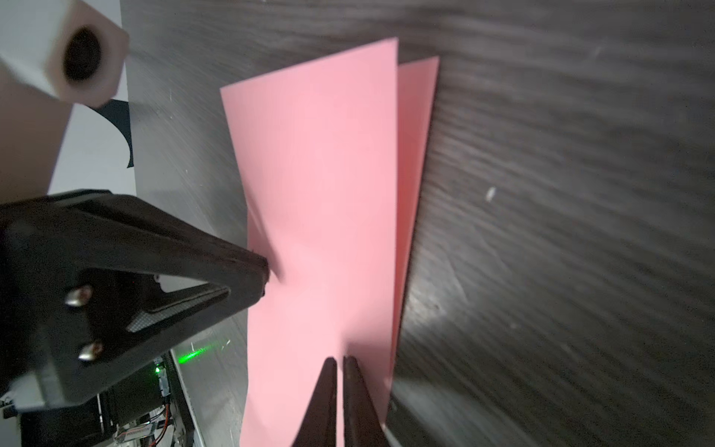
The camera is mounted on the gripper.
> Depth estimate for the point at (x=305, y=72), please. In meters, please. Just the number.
0.084
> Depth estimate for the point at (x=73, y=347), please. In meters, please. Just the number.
0.090
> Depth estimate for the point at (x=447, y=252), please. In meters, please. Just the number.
0.064
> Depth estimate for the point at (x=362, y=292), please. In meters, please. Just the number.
0.082
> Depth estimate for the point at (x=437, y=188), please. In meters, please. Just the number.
0.064
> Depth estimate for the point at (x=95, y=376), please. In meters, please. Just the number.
0.097
